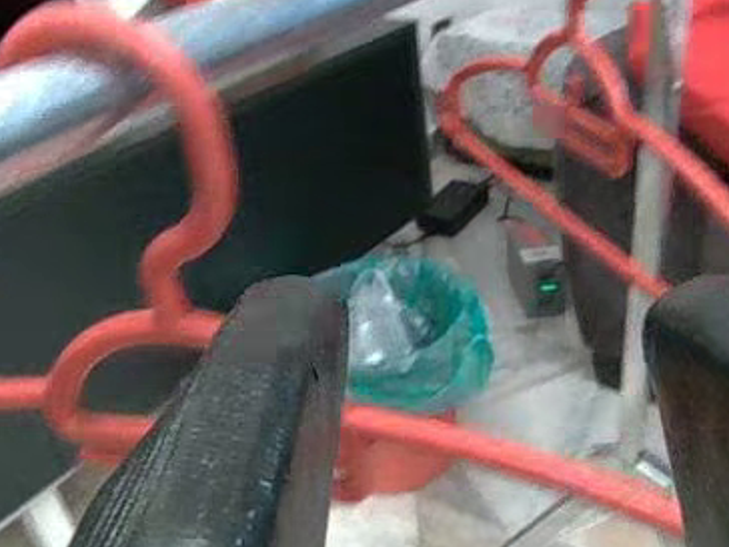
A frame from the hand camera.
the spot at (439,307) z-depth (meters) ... 1.134
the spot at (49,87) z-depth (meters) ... 0.159
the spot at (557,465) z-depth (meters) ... 0.200
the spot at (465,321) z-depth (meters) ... 1.046
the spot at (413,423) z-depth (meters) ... 0.208
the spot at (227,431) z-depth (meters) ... 0.066
